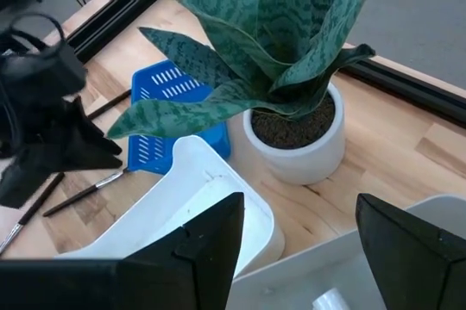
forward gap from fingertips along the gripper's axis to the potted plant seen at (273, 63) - 8.0 cm
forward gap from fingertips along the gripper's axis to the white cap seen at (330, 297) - 7.5 cm
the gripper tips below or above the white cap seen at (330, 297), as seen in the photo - Above
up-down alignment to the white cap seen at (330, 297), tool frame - 13.0 cm down
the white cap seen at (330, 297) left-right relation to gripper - Right
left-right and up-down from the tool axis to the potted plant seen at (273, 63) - 1.2 cm to the left; 4.9 cm up
